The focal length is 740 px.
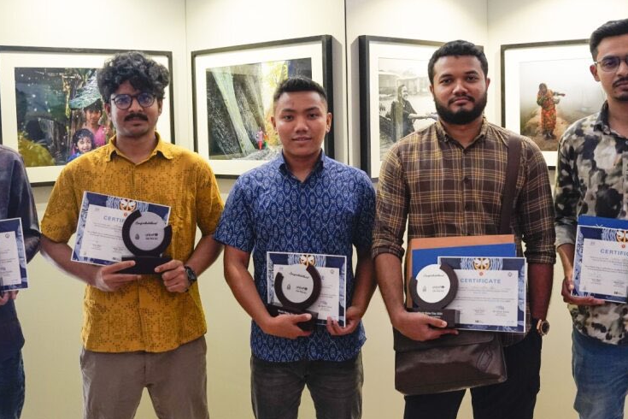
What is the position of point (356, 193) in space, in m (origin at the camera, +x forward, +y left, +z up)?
(2.64, -0.15, 0.06)

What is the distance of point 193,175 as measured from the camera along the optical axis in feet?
9.16

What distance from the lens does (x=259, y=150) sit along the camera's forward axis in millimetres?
3816

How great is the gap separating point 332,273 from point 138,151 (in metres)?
0.88

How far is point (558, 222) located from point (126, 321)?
1.64 meters

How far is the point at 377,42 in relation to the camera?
3.57 m

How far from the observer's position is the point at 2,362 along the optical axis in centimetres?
278

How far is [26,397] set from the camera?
3.74 meters

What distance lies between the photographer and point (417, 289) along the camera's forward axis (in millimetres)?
2444

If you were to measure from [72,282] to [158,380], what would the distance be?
1250mm

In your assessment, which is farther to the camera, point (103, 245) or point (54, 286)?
point (54, 286)

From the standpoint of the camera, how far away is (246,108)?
151 inches

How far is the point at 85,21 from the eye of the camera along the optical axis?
374 centimetres

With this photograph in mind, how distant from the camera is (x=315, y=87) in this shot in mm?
2607

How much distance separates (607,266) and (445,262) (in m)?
0.56

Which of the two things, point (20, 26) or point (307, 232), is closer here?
point (307, 232)

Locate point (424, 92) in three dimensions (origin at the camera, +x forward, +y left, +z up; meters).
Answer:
(3.87, -0.58, 0.62)

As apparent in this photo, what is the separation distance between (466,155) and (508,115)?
1.80m

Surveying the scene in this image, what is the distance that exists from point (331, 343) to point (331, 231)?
393 mm

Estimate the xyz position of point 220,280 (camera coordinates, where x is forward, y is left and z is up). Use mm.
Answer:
(4039, 508, -383)

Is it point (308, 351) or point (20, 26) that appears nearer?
point (308, 351)
